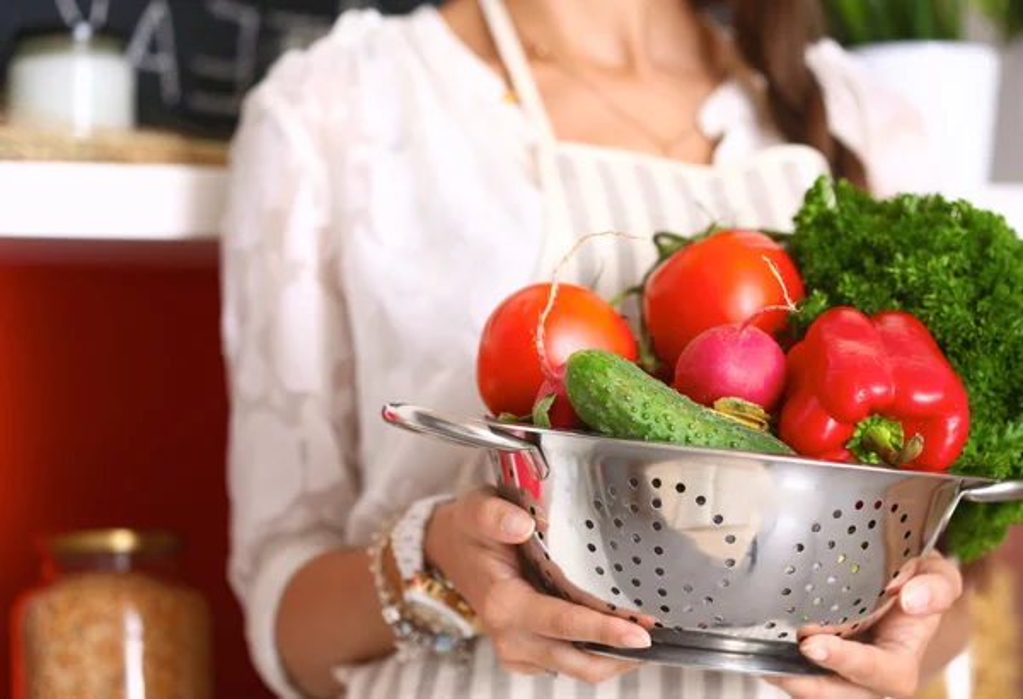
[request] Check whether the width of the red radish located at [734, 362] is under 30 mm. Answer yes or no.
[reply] No.
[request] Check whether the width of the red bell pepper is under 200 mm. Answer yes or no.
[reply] Yes.
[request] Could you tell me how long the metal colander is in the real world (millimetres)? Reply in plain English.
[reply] Roughly 302 mm at its longest.
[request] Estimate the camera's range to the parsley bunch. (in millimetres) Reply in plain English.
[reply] Its depth is about 1019 mm.
